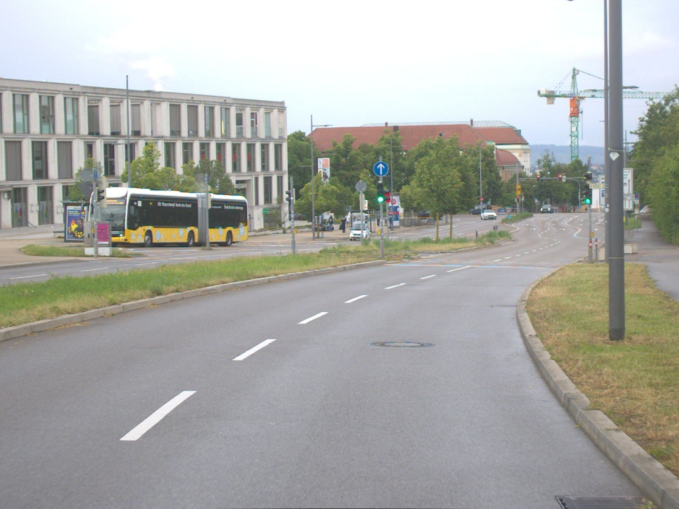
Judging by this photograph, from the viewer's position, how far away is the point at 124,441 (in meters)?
10.4

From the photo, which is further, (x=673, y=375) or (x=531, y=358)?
(x=531, y=358)

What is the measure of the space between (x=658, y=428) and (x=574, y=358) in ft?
18.2

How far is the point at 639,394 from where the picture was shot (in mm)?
12524

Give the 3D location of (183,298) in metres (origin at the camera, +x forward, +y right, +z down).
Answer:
(27.75, -2.97, 0.83)

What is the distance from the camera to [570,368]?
15.0m

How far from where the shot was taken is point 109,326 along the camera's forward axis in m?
21.4

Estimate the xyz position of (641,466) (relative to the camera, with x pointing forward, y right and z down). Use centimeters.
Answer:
(883, 183, 128)

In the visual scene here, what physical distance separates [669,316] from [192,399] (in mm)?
11193

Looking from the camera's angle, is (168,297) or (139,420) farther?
(168,297)

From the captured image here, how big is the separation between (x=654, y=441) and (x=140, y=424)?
392 centimetres

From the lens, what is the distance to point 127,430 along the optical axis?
1098 cm

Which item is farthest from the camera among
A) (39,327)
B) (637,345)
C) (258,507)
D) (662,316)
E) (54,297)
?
(54,297)

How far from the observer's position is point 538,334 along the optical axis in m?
19.7

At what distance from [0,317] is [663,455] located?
13271 mm

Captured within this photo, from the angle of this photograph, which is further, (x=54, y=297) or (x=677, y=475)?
(x=54, y=297)

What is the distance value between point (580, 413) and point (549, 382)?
2.63m

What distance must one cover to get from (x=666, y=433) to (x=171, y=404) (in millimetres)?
4346

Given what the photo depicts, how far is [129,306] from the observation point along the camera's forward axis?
2424 centimetres

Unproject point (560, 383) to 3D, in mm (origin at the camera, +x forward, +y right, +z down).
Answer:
(13845, 2106, 1218)

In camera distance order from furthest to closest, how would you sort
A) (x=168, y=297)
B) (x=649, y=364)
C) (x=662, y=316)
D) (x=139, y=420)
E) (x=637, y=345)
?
(x=168, y=297), (x=662, y=316), (x=637, y=345), (x=649, y=364), (x=139, y=420)

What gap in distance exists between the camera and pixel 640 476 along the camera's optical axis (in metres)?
8.84

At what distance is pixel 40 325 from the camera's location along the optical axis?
19.9 metres
